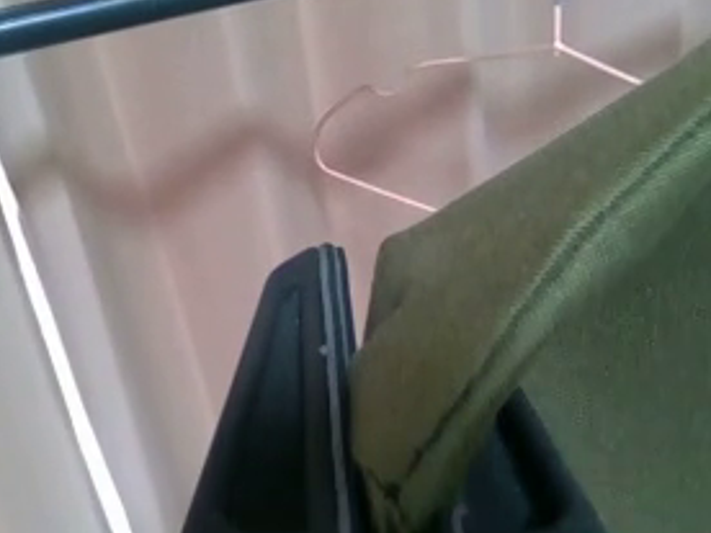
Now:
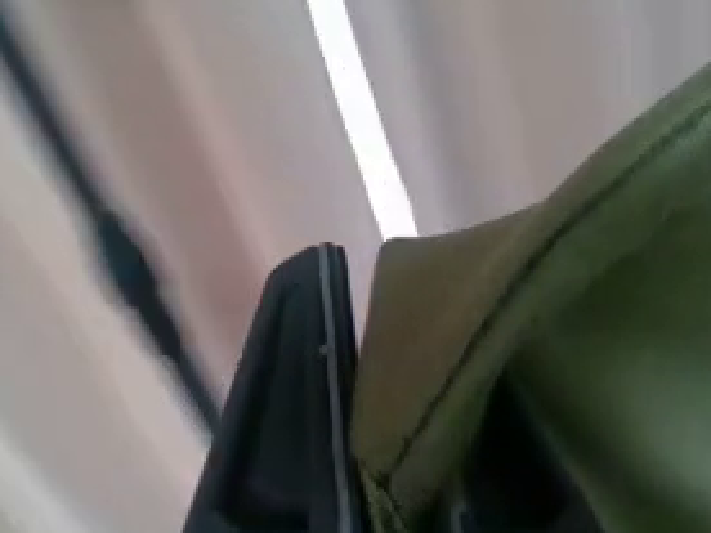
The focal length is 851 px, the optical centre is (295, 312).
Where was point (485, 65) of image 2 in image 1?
[188, 381]
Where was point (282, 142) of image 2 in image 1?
[9, 445]
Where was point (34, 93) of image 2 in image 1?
out of view
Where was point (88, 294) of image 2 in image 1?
out of view
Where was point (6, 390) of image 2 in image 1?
out of view
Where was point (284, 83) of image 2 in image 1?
[13, 397]
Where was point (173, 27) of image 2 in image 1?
out of view
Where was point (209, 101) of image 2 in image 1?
out of view
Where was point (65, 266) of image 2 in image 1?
out of view
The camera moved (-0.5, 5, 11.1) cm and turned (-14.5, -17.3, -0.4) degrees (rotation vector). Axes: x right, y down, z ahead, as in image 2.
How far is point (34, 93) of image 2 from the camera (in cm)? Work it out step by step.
Same point in image 1: out of view, so can't triangulate
Depth by eye ≈ 40.0 cm
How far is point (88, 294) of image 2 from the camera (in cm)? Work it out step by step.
Same point in image 1: out of view, so can't triangulate
Depth by eye ≈ 73.3 cm
